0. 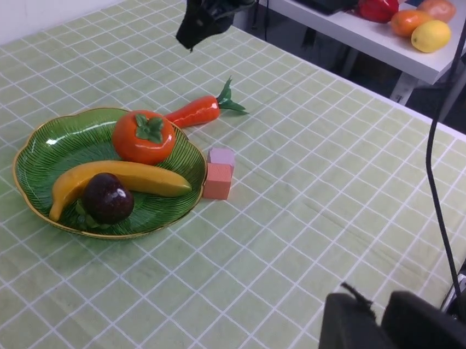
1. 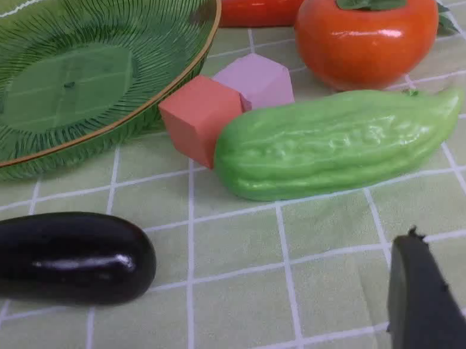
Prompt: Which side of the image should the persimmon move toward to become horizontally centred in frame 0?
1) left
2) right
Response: 2) right

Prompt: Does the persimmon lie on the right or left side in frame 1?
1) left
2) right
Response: 2) right

